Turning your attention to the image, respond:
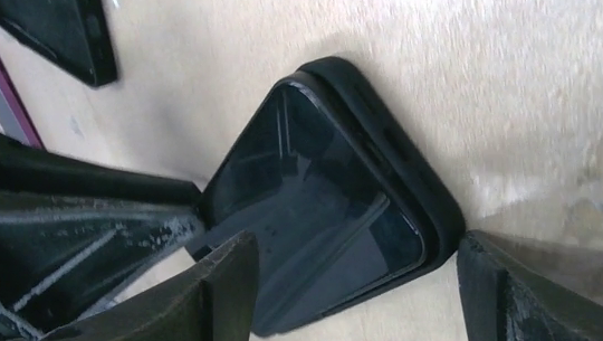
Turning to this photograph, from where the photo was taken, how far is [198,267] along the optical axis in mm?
116

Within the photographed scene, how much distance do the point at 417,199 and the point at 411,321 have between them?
0.218 ft

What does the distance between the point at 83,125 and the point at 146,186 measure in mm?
151

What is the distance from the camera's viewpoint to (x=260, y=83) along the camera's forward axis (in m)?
0.188

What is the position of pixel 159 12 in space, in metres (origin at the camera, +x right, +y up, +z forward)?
(-0.060, 0.067, 0.219)

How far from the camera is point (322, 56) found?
0.519 feet

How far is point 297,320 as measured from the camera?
215mm

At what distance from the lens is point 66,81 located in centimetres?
34.0

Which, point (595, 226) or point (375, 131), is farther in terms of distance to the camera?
point (375, 131)

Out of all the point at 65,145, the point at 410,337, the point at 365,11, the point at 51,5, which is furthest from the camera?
the point at 65,145

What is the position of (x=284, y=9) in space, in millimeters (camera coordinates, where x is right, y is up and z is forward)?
(-5, 52, 162)

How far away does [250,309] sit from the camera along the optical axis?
0.142 m

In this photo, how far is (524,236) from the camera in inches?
5.09

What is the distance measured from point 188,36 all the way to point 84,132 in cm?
18.4

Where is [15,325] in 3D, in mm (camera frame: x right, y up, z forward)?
(-114, -63, 207)

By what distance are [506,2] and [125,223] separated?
16.7 cm

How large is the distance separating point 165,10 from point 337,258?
127mm

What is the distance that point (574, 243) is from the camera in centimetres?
11.9

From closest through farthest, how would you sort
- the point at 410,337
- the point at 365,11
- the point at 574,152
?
the point at 574,152 → the point at 365,11 → the point at 410,337

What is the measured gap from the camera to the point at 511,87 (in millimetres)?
115

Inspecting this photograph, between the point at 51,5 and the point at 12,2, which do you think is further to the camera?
the point at 12,2

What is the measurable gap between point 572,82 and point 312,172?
8.7 centimetres

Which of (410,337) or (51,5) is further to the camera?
(51,5)
